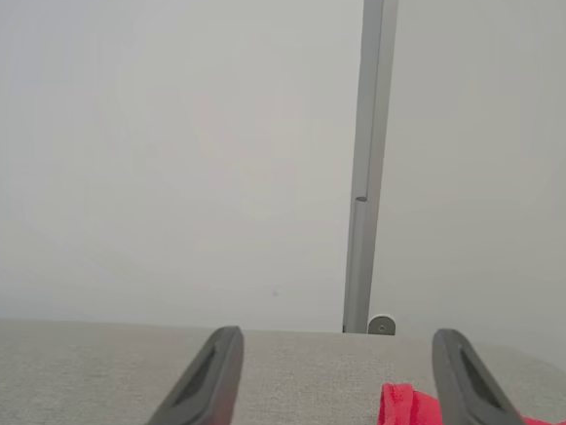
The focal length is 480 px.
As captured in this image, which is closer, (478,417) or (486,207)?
(478,417)

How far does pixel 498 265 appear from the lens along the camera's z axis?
2.174 feet

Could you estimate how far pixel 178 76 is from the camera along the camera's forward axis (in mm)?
608

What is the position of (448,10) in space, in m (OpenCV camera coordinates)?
(0.193, -0.234, 0.562)

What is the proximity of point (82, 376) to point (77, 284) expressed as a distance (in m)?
0.349

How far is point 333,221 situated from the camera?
0.652 m

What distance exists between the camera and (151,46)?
599 mm

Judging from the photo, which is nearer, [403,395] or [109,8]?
[403,395]

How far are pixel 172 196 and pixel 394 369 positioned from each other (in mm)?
386

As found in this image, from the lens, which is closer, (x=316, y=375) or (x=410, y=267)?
(x=316, y=375)

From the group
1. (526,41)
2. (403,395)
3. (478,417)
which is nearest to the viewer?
(478,417)

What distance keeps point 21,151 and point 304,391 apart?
50.3 cm

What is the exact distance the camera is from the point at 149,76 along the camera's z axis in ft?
2.006

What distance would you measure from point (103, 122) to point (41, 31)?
0.118 meters

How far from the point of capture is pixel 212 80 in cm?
60.6

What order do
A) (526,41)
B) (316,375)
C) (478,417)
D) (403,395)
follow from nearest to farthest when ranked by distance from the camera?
(478,417) < (403,395) < (316,375) < (526,41)

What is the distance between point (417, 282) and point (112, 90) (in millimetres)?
477

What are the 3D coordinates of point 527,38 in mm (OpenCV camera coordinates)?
(293, -209, 566)

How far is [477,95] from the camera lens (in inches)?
23.34

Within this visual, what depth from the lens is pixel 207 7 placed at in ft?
1.899

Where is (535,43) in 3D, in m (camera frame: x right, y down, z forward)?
(0.303, -0.204, 0.567)

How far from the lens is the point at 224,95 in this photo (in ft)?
2.007
